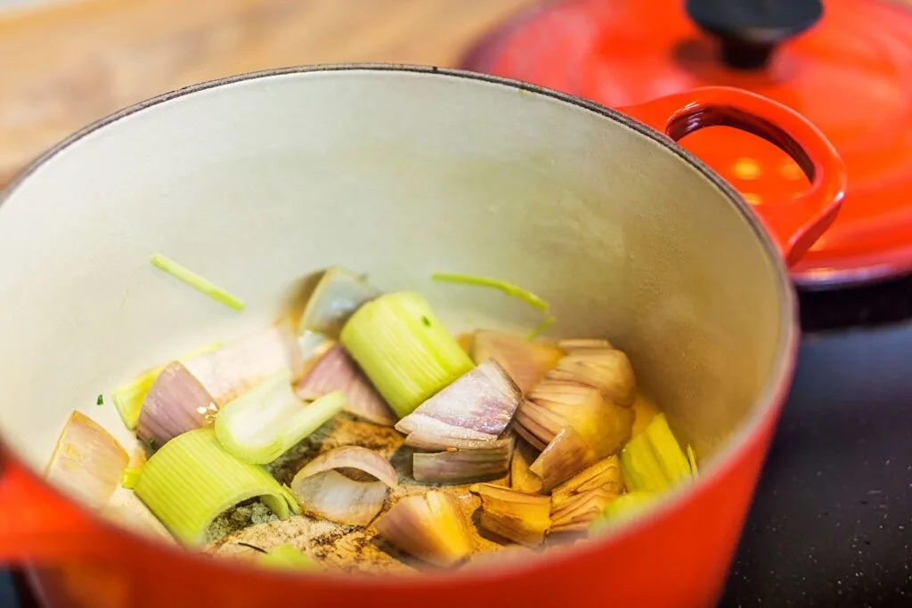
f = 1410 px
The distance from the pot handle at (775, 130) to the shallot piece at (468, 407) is 13.0 cm.
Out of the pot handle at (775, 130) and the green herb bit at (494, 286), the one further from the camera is the green herb bit.
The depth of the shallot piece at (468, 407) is 45.8 cm.
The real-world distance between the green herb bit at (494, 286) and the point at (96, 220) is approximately 14.1 cm.
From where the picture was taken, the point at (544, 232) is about 48.7 cm away.
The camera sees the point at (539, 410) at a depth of 46.0 cm.
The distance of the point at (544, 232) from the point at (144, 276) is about 13.6 cm.
